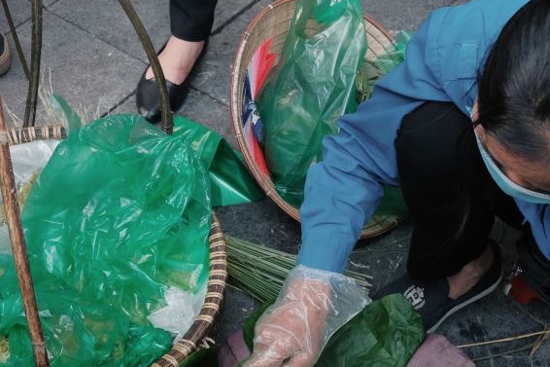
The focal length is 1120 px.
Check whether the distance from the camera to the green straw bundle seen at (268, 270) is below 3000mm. Yes.
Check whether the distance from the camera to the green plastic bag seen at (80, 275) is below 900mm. No.
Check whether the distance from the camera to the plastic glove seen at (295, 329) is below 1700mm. Yes.
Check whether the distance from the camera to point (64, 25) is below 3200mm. Yes.
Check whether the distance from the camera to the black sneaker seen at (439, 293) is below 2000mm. Yes.
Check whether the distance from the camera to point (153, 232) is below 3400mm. Yes.
